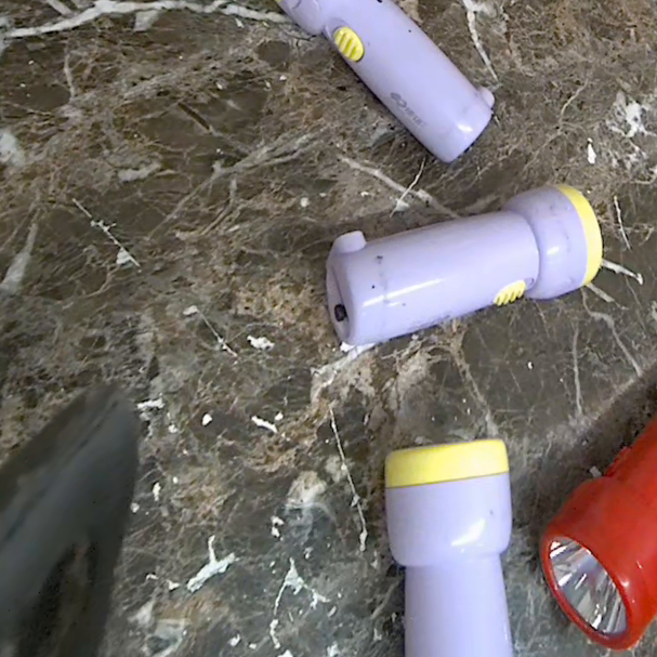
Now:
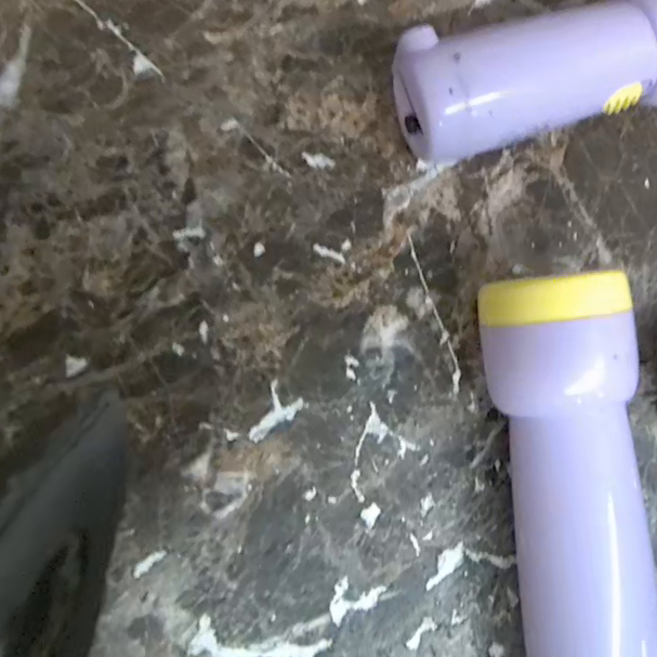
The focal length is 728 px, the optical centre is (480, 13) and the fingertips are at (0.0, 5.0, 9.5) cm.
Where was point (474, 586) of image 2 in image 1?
out of view
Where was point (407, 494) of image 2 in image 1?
[316, 642]
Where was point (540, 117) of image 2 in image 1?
[443, 308]
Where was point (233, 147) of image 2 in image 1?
[191, 330]
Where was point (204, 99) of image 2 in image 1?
[171, 287]
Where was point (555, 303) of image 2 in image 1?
[448, 466]
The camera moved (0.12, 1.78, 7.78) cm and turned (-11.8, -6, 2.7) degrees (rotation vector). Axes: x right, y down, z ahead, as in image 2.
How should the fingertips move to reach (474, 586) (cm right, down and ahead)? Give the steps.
Same point in image 1: out of view, so can't triangulate
Estimated depth: about 20.4 cm
Right of the camera: about -0.2 cm
Down from the camera: about 15.0 cm
From the fingertips = (right, down, depth) - fingertips = (-0.2, 15.0, 20.4) - (0.0, 5.0, 9.5) = (-0.2, 10.0, 10.9) cm
Between the fingers? no
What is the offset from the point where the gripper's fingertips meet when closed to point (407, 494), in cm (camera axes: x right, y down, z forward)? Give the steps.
Same point in image 1: (316, 642)
Lens distortion: small, but non-square pixels can throw off triangulation
Estimated depth: about 20.6 cm
Right of the camera: about -2.1 cm
Down from the camera: about 12.7 cm
From the fingertips = (right, down, depth) - fingertips = (-2.1, 12.7, 20.6) - (0.0, 5.0, 9.5) = (-2.1, 7.7, 11.1) cm
Between the fingers? no
